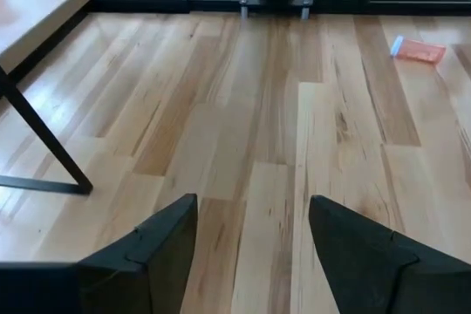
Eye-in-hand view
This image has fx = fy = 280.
In the tool frame, what's the up-or-down component of the offset to the pink-red bottle from the tool axis?
=> 6.7 centimetres up
Does the end effector have to travel left to line up with the pink-red bottle?
=> no
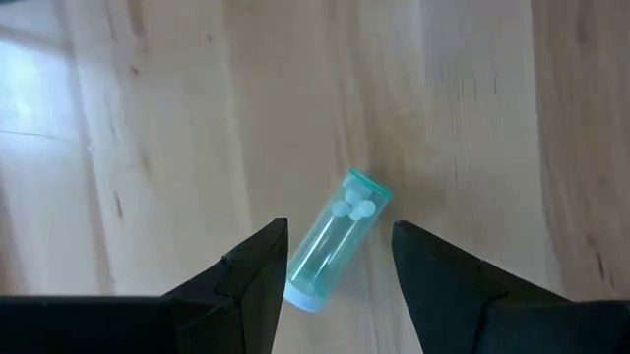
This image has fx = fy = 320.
In the tool frame, what's the up-or-down component of the offset to the white cap seen at <309, 303> from the tool axis?
=> 4.6 centimetres down
Does the end effector have to travel left to line up with the white cap seen at <309, 303>?
=> yes
